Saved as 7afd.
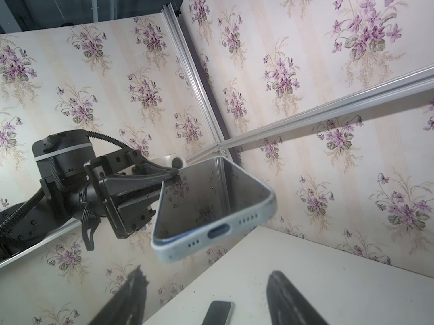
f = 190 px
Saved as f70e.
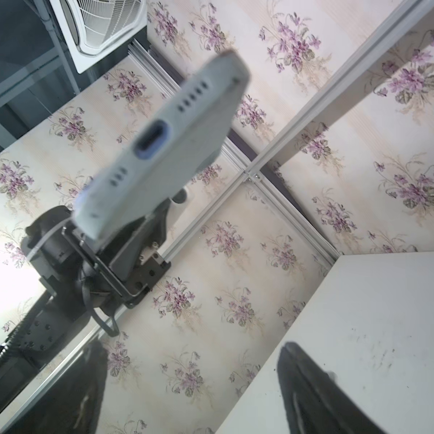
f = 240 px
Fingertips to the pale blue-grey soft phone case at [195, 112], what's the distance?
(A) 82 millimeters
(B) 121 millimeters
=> A
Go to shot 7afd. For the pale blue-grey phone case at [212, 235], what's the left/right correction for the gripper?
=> 5 millimeters right.
